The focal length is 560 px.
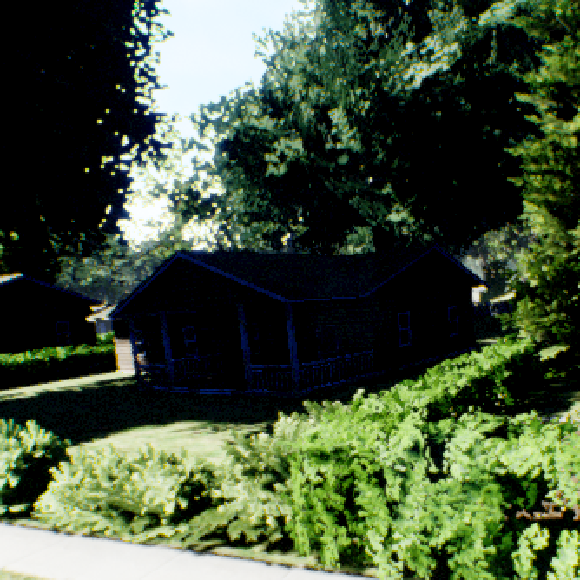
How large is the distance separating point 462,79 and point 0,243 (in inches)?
1602

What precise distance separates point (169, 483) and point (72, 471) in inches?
81.9

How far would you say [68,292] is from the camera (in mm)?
42665

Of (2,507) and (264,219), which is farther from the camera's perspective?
(264,219)

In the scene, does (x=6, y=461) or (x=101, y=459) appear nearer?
(x=101, y=459)

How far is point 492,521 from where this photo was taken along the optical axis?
5.08 metres

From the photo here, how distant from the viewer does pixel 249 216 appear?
4538cm

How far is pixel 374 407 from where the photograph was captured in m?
8.27

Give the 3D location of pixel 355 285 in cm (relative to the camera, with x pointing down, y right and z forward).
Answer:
(-4, 292, 2400)

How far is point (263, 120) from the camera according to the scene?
35.9 metres

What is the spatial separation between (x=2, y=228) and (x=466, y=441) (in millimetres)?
16628

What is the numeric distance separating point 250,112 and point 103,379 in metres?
18.3

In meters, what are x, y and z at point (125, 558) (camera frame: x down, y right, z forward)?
(3.69, -2.19, 7.55)

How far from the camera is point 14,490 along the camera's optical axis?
10.2 m

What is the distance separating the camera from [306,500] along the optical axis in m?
6.54

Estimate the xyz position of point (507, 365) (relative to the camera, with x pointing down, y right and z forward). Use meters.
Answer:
(1.83, 5.26, 12.59)

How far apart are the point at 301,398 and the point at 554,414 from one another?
943 cm

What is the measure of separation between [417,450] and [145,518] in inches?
192

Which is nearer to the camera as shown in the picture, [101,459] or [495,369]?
[101,459]

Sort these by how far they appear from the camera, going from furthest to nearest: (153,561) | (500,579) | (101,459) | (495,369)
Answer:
(495,369), (101,459), (153,561), (500,579)

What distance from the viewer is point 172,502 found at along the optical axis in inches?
320

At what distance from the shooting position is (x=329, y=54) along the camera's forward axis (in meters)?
29.4

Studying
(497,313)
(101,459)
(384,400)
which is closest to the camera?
(384,400)
